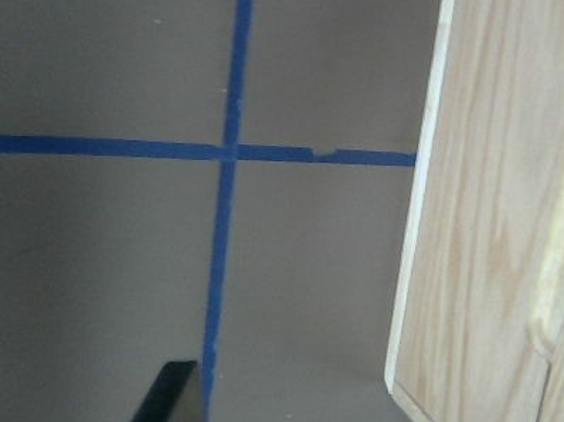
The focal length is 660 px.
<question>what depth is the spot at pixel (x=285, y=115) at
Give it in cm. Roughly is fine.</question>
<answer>~42 centimeters</answer>
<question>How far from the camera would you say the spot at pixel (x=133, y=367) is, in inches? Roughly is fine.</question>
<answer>~17 inches</answer>
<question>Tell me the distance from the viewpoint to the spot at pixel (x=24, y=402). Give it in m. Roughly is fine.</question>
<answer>~0.42 meters</answer>
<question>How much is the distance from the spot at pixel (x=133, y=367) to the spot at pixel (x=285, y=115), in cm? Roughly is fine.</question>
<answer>~19 centimeters</answer>
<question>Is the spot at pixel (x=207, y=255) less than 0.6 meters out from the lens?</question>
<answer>Yes</answer>
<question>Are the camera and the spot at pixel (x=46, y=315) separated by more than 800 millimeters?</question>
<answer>No</answer>
